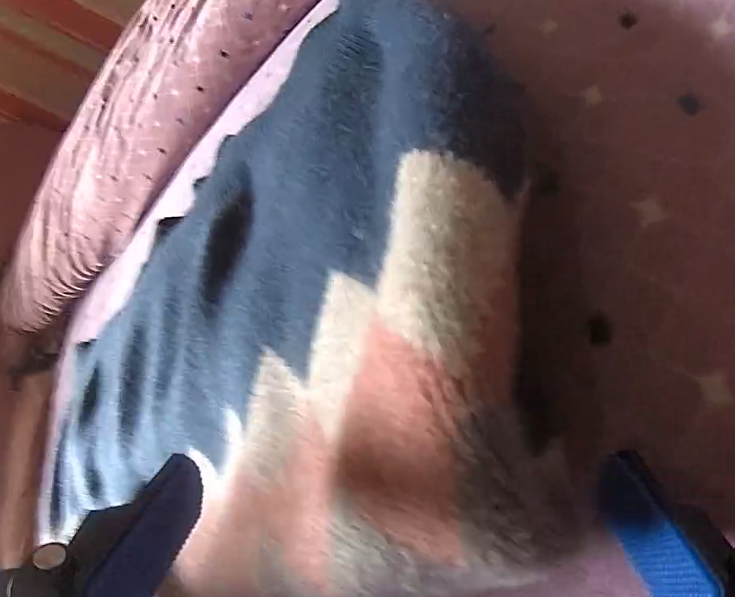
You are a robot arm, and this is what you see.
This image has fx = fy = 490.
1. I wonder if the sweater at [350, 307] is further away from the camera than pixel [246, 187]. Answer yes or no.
no
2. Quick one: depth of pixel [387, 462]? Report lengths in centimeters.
8.4 cm
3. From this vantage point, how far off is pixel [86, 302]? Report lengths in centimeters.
88.0 cm
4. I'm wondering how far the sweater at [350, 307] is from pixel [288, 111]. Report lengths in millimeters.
134 mm
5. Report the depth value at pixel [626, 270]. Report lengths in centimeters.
11.3 cm
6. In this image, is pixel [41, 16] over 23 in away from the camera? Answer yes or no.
yes
